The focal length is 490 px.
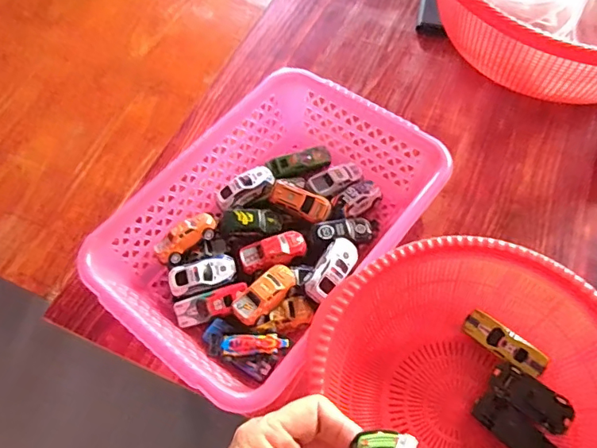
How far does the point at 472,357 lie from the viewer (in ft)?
1.417

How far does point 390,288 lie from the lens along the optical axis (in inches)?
16.49

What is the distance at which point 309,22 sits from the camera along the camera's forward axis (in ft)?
2.238

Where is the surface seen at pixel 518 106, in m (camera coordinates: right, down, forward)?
(0.263, -0.141, 0.585)

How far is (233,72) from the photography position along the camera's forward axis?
0.640 m

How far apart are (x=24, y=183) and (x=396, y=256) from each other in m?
0.434

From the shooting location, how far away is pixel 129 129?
598mm

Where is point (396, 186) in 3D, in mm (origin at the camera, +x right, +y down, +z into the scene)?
(104, -40, 518)

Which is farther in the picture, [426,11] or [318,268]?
[426,11]

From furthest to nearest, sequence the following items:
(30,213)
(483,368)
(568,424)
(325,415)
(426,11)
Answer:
(426,11)
(30,213)
(483,368)
(568,424)
(325,415)

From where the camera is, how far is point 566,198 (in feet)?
1.687

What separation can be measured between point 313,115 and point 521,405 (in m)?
0.345

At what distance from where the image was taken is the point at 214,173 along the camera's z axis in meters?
0.505

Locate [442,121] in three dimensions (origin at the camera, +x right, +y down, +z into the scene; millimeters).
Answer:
(170, -121, 578)

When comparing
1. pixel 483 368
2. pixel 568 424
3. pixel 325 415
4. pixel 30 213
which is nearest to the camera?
pixel 325 415

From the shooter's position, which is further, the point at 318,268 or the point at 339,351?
the point at 318,268

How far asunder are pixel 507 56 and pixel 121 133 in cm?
47.3

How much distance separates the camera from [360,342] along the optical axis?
0.417m

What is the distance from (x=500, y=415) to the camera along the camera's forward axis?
0.398m

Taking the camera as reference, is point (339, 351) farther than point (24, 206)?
No

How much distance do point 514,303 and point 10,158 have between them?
0.579 meters

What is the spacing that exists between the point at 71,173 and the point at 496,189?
1.563 ft

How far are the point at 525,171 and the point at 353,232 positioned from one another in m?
0.214
